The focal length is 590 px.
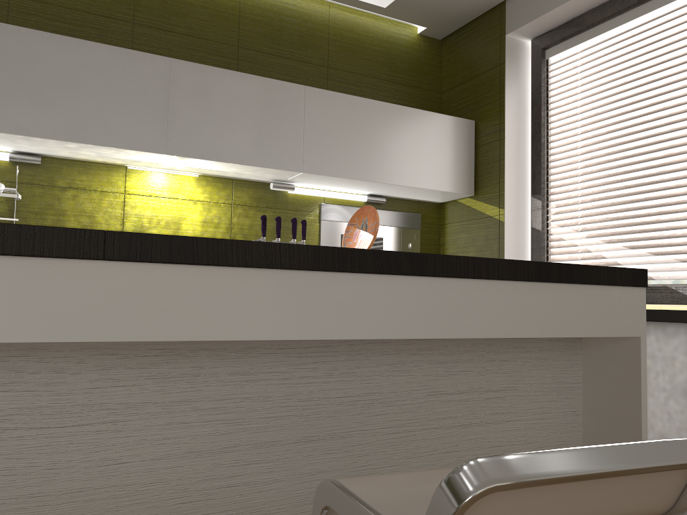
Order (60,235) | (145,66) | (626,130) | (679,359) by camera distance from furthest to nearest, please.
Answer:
(626,130) > (145,66) > (679,359) > (60,235)

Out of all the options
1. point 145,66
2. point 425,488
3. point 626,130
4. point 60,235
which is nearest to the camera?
point 425,488

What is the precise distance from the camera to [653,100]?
10.8 m

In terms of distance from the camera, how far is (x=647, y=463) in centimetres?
69

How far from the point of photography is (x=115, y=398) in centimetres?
123

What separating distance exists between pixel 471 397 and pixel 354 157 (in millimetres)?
1641

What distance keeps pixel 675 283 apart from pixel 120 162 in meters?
10.4

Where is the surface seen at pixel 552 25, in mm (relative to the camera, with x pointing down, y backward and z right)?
(-1210, -3105, 1091)

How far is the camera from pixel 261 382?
4.54ft

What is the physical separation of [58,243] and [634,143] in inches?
457

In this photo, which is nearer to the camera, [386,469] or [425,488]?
[425,488]

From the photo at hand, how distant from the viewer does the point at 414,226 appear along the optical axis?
3.54 metres

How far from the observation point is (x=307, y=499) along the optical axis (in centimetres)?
142

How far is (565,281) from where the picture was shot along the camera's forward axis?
5.14 ft

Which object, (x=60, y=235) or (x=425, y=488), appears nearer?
(x=425, y=488)

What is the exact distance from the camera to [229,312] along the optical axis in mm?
1146

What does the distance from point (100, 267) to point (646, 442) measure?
0.88 meters

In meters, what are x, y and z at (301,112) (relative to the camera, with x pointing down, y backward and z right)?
(-0.70, -2.88, -0.20)

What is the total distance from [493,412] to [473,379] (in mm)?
120

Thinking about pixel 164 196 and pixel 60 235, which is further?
pixel 164 196

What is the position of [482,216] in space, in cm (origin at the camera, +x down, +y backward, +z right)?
(-23, -331, 77)

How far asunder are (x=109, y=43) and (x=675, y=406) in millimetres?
2896

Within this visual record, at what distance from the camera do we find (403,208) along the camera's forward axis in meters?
3.53
